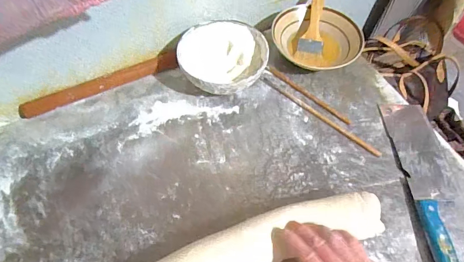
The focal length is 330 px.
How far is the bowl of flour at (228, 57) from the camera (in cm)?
58.9
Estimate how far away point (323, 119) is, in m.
0.57
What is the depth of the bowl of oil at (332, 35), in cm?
63.2
